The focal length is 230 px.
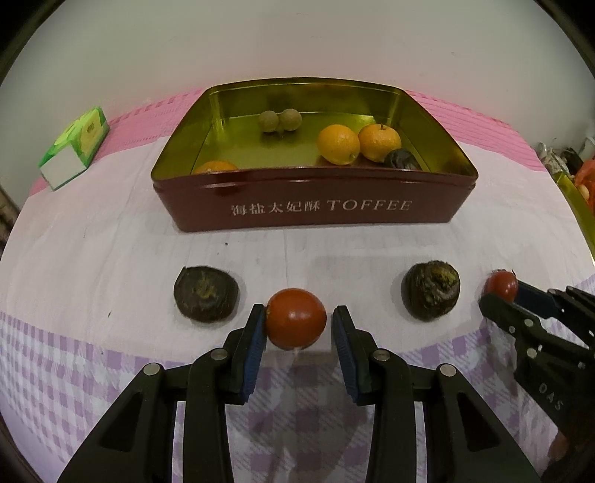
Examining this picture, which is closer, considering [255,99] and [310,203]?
[310,203]

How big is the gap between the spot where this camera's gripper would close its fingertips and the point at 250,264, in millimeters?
42

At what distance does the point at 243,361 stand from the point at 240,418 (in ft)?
0.177

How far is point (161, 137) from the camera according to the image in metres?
0.225

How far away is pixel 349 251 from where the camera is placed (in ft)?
0.482

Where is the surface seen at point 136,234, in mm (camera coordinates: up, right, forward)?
(14, -133, 152)

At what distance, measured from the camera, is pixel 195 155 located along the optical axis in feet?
0.621

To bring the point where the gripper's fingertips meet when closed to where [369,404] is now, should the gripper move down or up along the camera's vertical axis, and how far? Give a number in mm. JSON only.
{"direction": "down", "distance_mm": 19}

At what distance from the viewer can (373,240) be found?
15.2 centimetres

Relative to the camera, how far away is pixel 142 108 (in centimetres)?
29.1

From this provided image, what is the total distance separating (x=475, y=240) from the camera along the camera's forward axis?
6.03 inches

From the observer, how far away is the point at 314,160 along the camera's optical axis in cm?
19.4

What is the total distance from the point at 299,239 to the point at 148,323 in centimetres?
11.5

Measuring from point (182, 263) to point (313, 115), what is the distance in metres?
0.222

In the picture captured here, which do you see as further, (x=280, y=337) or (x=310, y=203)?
(x=310, y=203)

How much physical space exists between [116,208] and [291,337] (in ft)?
0.665

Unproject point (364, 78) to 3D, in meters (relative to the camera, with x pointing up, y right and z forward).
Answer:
(0.302, 0.115, 0.304)

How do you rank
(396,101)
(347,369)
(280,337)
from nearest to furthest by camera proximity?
(347,369), (280,337), (396,101)

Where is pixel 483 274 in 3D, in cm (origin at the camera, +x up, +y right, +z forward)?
(-1.9, 14.7, 13.7)

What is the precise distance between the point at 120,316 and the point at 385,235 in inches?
7.70

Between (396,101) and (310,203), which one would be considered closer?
(310,203)

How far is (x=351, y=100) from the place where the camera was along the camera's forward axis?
227 mm

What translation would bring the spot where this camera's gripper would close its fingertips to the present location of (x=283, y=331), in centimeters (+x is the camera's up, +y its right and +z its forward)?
(-0.2, -0.7, -2.9)

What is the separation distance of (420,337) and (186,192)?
0.165 metres

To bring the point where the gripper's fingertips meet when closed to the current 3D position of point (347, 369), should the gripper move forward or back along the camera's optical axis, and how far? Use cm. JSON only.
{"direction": "back", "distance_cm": 5.1}

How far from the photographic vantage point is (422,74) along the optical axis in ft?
0.916

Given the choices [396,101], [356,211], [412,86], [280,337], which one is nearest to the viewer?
[280,337]
